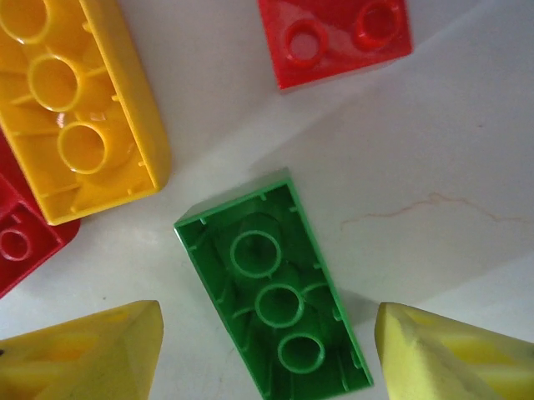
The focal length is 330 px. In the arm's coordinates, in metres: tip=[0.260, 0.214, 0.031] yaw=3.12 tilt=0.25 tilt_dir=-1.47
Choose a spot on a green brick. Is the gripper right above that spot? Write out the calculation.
Green brick: pixel (267, 287)
Spot straight below the gripper: (270, 317)
Offset right in the image ≈ -0.001 m
Offset up in the image ≈ 0.012 m
Image right, in the arm's axes = (cos(yaw), sin(yaw)) = (cos(3.12), sin(3.12)) = (-1.000, 0.022)
Image up, in the arm's axes = (-sin(yaw), cos(yaw)) = (-0.022, -1.000)
Move = offset right * image right + offset up * image up = -0.001 * (-1.000, 0.022) + 0.012 * (-0.022, -1.000) = (0.001, -0.012) m
New position = tip + move = (0.260, 0.214) + (0.001, -0.012) = (0.261, 0.202) m
Length of the move = sqrt(0.001^2 + (-0.012)^2) = 0.012 m
Lined up (within 0.02 m)? 0.012 < 0.02, so yes
